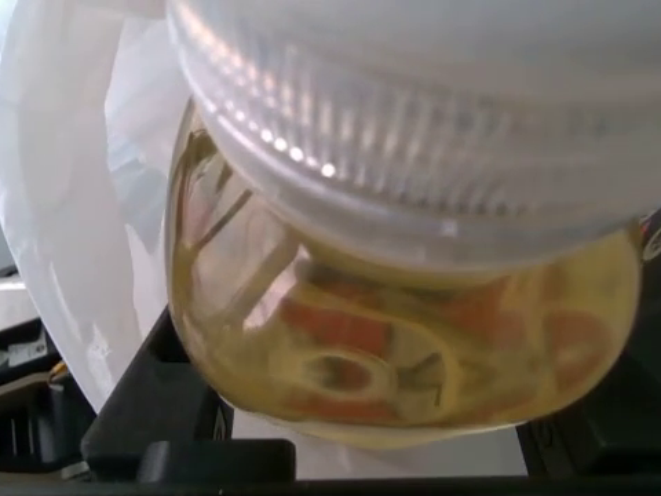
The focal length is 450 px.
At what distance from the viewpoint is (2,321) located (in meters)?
0.66

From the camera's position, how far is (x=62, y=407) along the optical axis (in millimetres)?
615

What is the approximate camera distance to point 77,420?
0.61 m

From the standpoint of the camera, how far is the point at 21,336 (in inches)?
26.11
